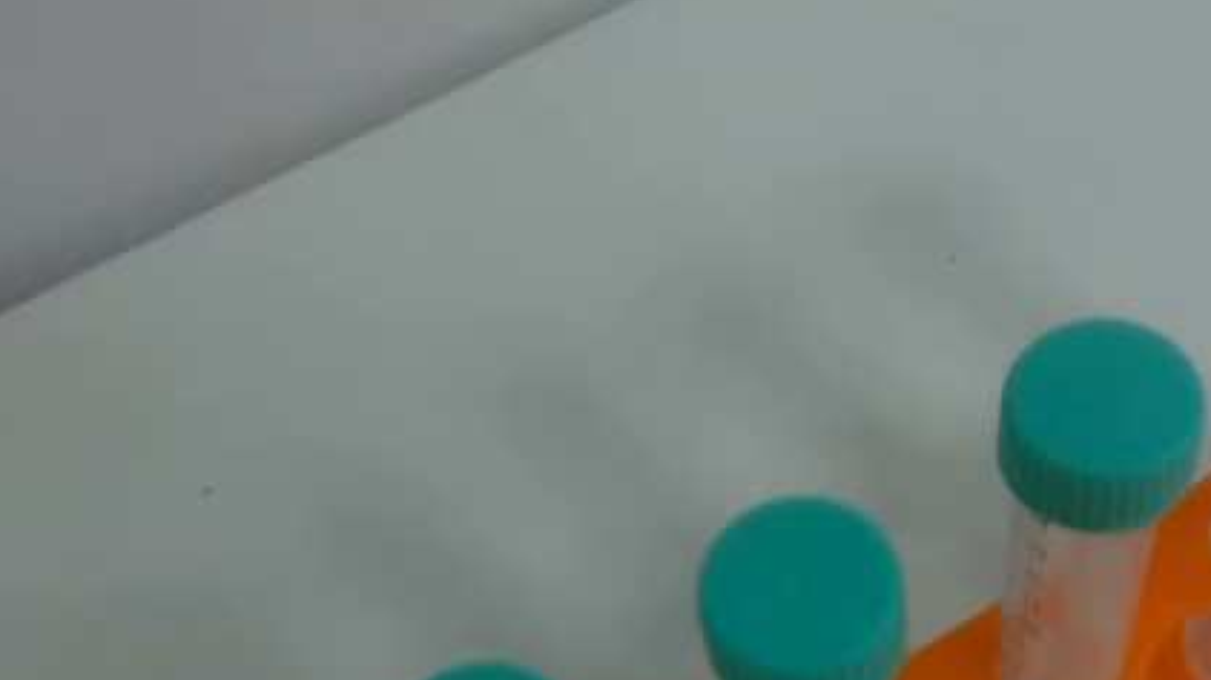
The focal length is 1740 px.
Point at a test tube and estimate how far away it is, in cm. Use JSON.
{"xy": [799, 581], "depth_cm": 17.2}
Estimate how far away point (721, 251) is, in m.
0.354
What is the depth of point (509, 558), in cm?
31.9
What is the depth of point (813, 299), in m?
0.347
